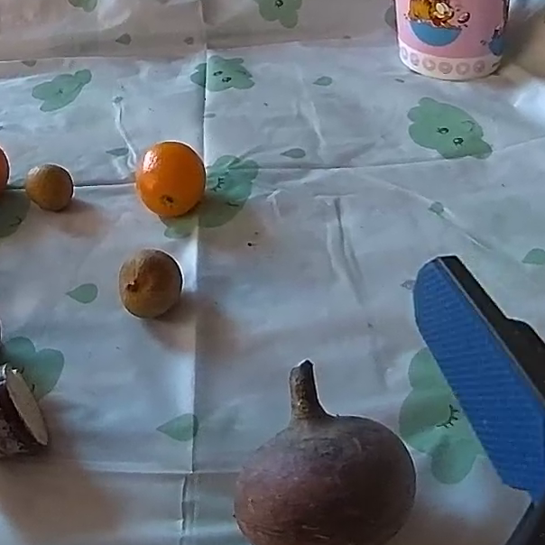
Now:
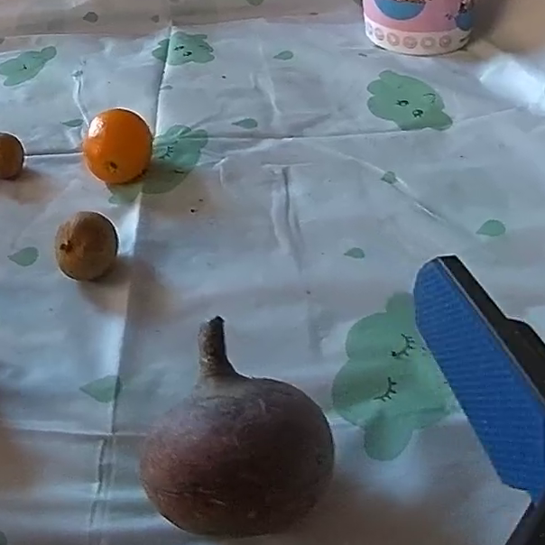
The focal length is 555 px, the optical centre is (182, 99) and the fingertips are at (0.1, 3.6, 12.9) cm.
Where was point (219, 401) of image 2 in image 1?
[316, 442]
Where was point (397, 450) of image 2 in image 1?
[462, 474]
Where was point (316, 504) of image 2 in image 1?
[400, 530]
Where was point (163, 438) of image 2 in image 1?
[265, 481]
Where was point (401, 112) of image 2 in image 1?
[441, 140]
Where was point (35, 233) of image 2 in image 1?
[93, 269]
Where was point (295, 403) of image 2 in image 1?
[384, 439]
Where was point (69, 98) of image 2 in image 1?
[111, 126]
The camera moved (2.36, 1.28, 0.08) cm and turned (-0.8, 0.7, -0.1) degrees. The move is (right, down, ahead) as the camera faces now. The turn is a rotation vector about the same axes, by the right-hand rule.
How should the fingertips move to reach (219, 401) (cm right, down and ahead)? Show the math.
In image 1: (316, 442)
Lens distortion: too large to triangulate
Depth by eye ≈ 11.9 cm
Right of the camera ≈ 0.9 cm
Down from the camera ≈ 7.2 cm
Offset = (right, down, depth) - fingertips = (0.9, 7.2, 11.9) - (0.1, 3.6, 12.9) = (0.8, 3.6, -1.0) cm
Between the fingers? no
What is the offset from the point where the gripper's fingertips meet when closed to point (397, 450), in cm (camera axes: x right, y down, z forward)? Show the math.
In image 1: (462, 474)
Lens distortion: too large to triangulate
Depth by eye ≈ 13.3 cm
Right of the camera ≈ 6.4 cm
Down from the camera ≈ 10.5 cm
Offset = (right, down, depth) - fingertips = (6.4, 10.5, 13.3) - (0.1, 3.6, 12.9) = (6.3, 6.9, 0.4) cm
Between the fingers? no
